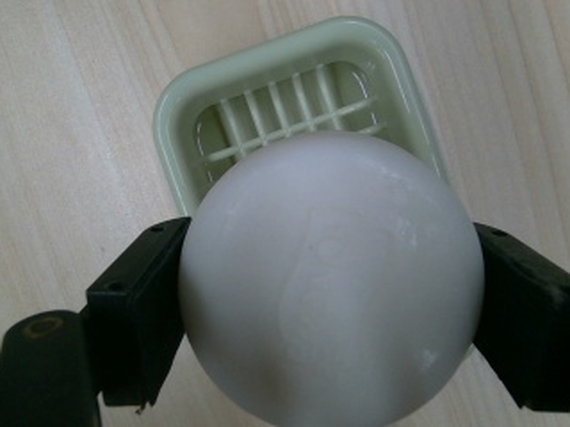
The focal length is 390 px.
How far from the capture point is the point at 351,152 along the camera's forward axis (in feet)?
0.24

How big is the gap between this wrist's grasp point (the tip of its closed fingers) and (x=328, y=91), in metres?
0.06

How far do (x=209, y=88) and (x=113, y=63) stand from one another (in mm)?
56

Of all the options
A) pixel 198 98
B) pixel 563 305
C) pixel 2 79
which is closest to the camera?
pixel 563 305

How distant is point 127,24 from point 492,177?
0.519ft

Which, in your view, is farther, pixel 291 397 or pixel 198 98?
pixel 198 98

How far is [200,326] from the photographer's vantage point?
0.251 ft

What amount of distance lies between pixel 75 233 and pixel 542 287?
0.16 m

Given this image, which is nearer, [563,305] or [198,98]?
[563,305]

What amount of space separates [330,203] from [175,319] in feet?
0.14

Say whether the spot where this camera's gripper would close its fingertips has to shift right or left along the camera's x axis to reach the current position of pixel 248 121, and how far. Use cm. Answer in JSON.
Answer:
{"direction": "left", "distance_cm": 2.1}

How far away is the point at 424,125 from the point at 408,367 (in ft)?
0.26

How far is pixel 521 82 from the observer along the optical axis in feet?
0.51

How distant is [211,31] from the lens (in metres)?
0.15

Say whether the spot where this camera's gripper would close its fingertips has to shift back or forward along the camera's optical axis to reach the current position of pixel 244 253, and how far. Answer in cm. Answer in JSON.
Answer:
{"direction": "back", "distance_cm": 4.0}

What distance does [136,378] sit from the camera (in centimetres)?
6.9

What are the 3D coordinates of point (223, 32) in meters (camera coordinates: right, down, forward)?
(-0.024, -0.071, 0.151)

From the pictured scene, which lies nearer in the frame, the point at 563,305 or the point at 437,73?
the point at 563,305

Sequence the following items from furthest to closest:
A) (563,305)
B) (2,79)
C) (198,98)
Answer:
1. (2,79)
2. (198,98)
3. (563,305)

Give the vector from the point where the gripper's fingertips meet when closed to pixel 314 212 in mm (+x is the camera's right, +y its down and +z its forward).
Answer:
(-3, -7, -42)

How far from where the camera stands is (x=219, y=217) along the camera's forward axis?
74 millimetres

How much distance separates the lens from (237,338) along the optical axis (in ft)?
0.24

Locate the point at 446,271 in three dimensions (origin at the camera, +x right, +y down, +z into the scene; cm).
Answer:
(3.0, 1.1, 7.3)

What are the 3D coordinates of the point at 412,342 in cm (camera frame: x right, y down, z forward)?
(2.4, 2.4, 7.2)

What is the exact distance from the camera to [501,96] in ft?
0.51

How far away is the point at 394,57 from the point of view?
4.76 inches
